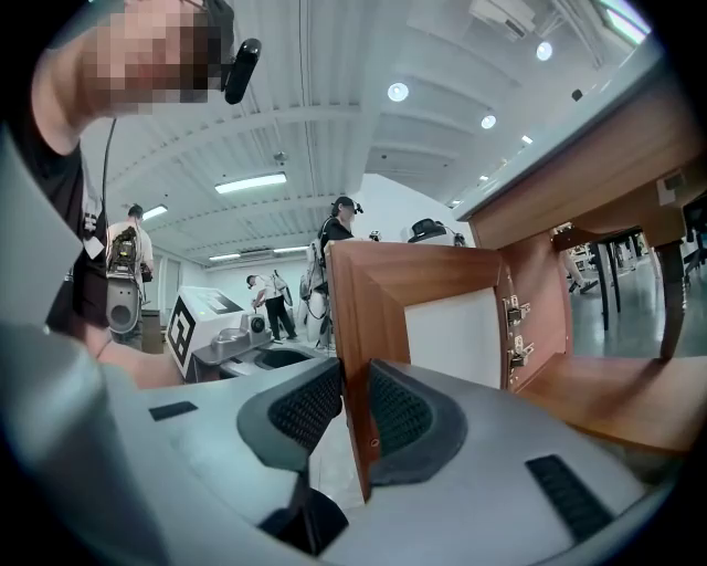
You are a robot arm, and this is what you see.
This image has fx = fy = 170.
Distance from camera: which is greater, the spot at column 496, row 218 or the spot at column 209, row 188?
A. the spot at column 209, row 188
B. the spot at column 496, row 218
A
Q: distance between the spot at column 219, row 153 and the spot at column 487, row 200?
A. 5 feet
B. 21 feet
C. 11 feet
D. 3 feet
C
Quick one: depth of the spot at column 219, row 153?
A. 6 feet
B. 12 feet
A
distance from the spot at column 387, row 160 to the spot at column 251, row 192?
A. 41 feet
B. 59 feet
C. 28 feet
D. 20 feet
D
